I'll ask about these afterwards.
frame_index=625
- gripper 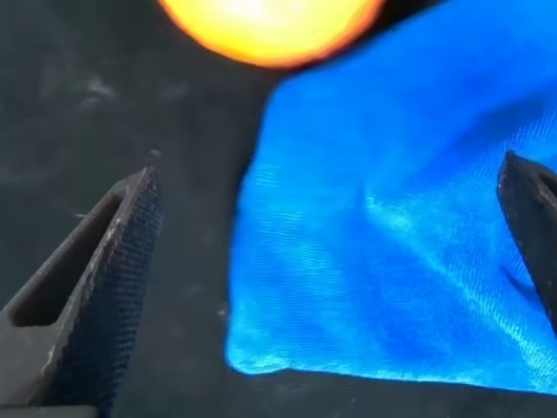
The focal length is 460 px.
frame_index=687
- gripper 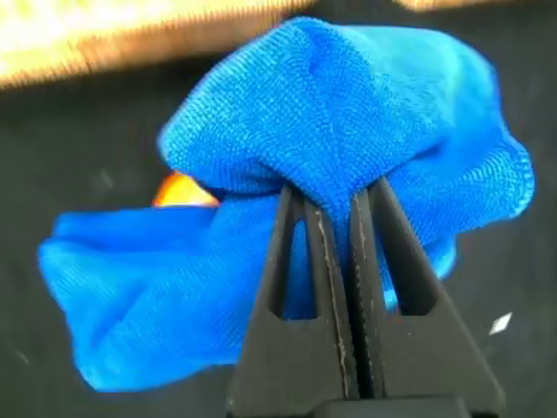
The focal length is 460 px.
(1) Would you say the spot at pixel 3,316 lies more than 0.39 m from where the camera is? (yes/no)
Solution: no
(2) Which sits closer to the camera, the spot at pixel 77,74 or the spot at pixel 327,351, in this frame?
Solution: the spot at pixel 327,351
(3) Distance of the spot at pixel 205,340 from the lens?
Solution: 0.119 m
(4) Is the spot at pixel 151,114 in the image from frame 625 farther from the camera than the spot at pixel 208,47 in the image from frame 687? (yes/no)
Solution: no
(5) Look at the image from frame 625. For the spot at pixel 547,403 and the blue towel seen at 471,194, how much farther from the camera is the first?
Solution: 0.070 m
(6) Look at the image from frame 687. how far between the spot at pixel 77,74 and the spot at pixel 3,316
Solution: 0.138 m
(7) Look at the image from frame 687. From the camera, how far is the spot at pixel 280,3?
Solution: 0.232 m
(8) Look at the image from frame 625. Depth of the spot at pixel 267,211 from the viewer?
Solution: 0.151 m
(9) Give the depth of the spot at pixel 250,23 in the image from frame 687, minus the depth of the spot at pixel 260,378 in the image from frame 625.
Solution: 0.055 m
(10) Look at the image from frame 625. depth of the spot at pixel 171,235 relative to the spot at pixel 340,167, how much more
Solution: 0.037 m
